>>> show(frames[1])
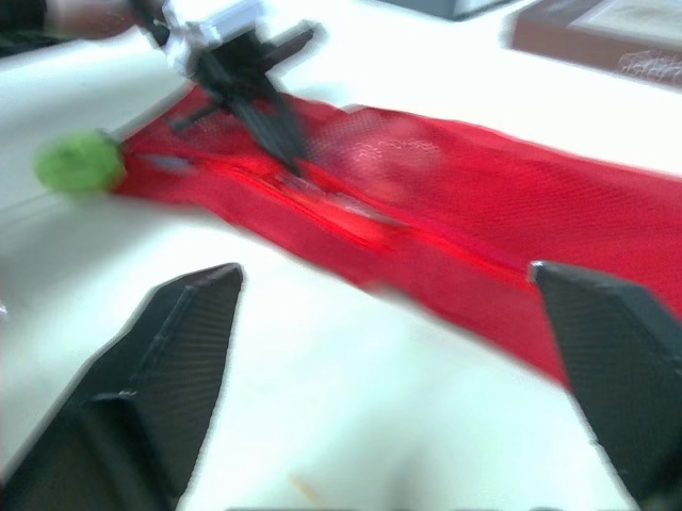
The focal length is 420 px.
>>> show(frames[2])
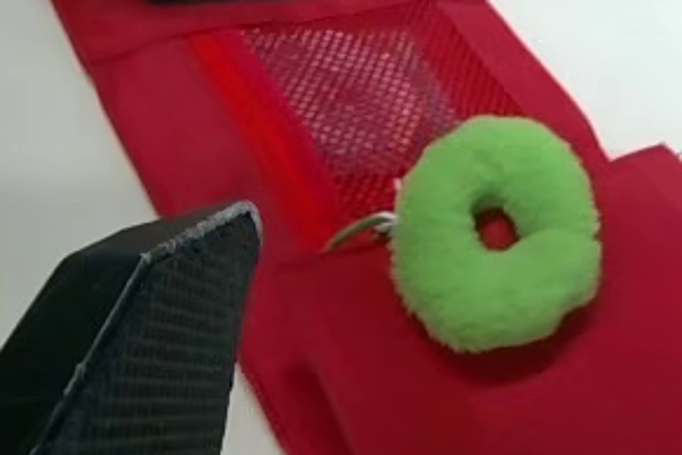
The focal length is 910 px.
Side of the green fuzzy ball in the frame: right.
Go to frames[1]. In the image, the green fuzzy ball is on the left.
